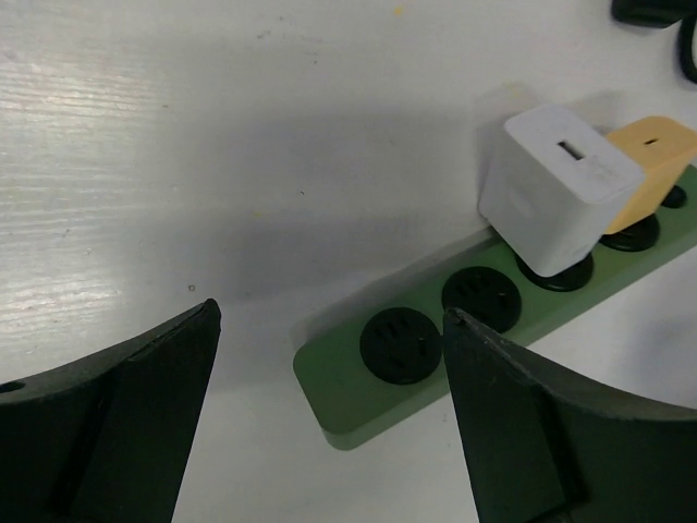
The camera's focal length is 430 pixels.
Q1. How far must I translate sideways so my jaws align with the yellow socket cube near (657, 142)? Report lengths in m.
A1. 0.144 metres right

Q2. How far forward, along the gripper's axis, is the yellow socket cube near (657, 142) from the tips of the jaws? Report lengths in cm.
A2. 8.2 centimetres

